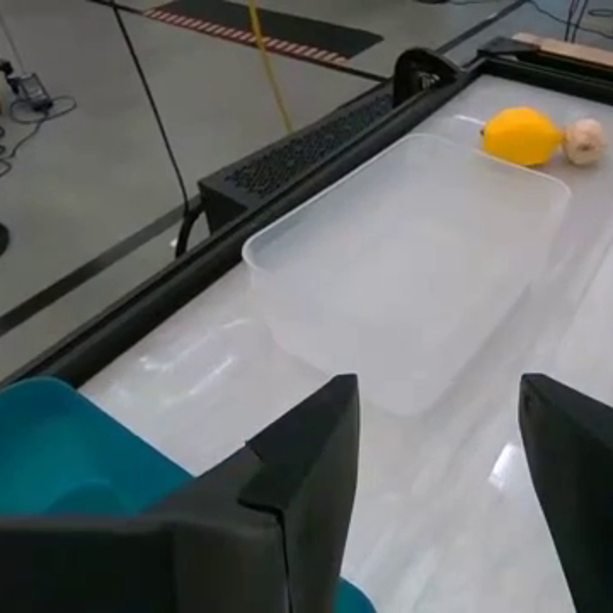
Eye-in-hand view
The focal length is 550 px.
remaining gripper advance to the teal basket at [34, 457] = 112 mm
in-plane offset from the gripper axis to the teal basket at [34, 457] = 170 mm left and 90 mm down
